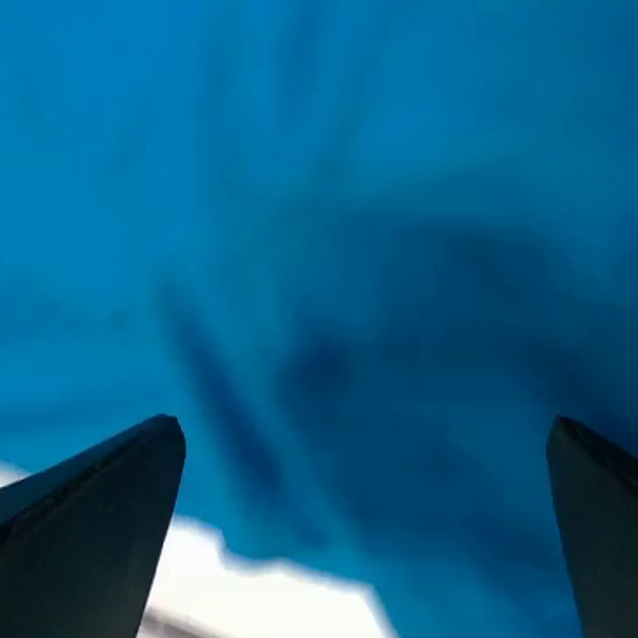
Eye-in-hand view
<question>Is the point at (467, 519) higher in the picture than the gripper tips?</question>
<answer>No</answer>
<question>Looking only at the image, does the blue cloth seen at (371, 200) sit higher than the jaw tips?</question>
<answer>Yes</answer>
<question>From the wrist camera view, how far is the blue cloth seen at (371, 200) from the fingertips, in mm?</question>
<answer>Roughly 54 millimeters</answer>
